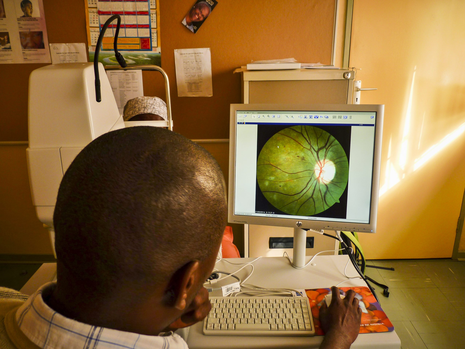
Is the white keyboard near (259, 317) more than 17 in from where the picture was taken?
yes
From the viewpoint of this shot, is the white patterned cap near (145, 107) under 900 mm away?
no
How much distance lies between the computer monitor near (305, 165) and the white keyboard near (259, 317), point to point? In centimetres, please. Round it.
42
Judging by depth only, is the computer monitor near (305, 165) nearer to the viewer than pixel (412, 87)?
yes
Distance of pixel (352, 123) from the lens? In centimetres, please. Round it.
96
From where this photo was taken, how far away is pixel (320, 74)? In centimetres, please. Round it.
153
